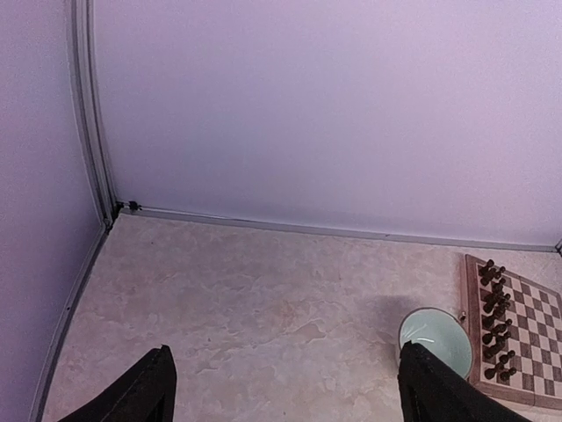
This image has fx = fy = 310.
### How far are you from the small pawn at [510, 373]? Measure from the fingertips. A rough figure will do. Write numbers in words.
Forty-five centimetres

